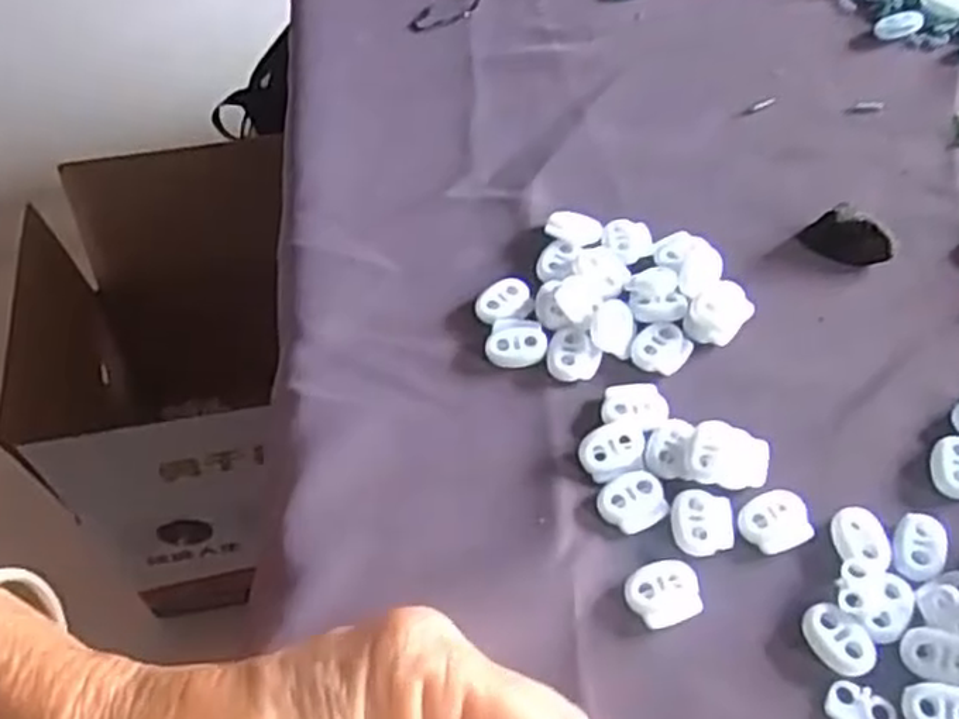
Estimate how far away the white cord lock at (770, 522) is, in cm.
29.8
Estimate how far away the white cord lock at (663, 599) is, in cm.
28.6
